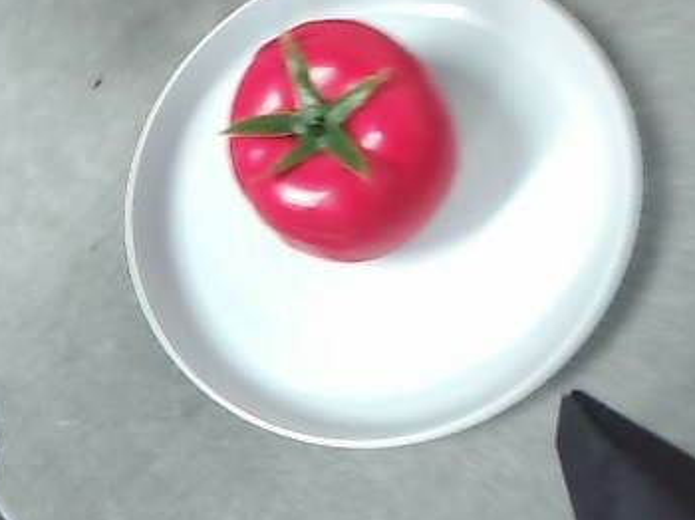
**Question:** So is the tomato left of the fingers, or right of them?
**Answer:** Right for the tomato.

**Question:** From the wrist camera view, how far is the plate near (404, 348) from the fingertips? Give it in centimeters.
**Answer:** roughly 19.5 centimetres

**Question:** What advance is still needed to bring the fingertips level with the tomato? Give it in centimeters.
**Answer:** 16.3 centimetres more.

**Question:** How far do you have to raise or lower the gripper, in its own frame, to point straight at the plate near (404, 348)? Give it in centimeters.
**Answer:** It's 8.7 centimetres down in the gripper's frame.

